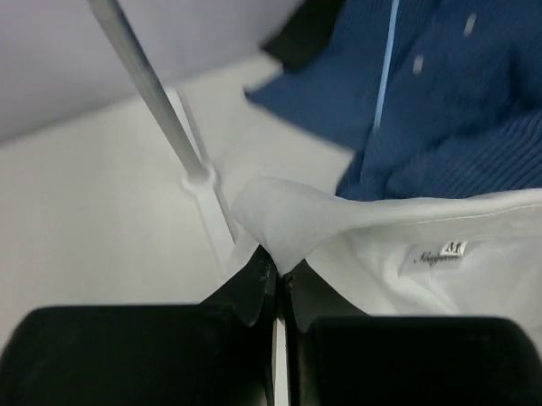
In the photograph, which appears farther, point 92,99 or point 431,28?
point 92,99

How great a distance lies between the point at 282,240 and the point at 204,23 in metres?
0.600

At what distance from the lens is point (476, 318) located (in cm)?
3.4

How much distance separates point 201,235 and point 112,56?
349 millimetres

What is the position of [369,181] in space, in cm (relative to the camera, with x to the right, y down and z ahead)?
(13.9, -3.1, 49.6)

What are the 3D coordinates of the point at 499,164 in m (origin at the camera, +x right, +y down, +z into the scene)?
(0.233, -0.040, 0.353)

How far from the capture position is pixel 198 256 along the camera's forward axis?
1.666 feet

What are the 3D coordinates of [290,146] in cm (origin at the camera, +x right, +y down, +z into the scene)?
(3.0, -8.8, 55.1)

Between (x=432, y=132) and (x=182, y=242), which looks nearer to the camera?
(x=432, y=132)

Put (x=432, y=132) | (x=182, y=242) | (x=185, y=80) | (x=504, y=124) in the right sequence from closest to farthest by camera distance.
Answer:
(x=504, y=124), (x=432, y=132), (x=182, y=242), (x=185, y=80)

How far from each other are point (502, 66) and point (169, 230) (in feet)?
1.567

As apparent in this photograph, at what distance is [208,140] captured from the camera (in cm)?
57.0

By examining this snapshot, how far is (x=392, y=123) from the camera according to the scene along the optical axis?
0.493m

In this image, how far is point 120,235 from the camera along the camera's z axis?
1.743 feet

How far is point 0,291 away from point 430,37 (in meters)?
0.713

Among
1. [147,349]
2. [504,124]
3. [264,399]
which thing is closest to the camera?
[147,349]

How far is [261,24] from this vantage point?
2.097 ft

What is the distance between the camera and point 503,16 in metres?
0.373

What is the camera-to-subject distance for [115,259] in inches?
20.48

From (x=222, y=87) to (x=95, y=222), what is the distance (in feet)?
0.984

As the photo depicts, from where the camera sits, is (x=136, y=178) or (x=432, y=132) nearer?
(x=432, y=132)

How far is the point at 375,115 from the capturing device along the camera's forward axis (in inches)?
20.06

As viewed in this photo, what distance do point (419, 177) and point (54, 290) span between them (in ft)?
1.736
